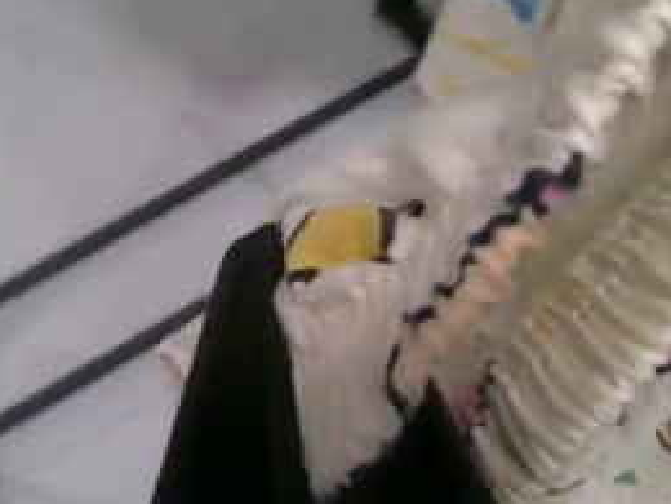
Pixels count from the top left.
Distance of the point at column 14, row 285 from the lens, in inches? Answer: I'd estimate 35.9 in.
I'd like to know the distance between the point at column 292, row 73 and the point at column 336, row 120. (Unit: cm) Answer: Around 9.7 cm, point to point.
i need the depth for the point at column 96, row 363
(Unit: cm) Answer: The point at column 96, row 363 sits about 85.6 cm away.
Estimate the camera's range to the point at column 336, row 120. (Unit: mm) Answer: Approximately 1012 mm.
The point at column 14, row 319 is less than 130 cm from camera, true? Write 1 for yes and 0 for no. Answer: 1
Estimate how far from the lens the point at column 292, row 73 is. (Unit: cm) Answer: It's 105.8 cm away.
